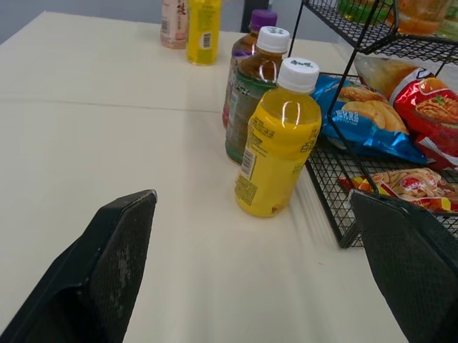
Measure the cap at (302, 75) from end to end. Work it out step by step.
Physical size ≈ 3.0 cm
Edge pixels: (280, 69), (316, 80)
Apparent size = √((316 − 280)² + (80 − 69)²) = 38 px
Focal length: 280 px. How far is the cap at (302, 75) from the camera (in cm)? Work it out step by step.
Distance = focal length × physical size / apparent size = 280 × 3.0 / 38 = 22.1 cm
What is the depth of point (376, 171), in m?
0.369
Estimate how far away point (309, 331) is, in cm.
21.9
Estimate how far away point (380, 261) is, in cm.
8.4
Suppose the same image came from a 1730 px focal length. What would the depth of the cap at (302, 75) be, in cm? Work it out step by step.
Distance = focal length × physical size / apparent size = 1730 × 3.0 / 38 = 136.6 cm
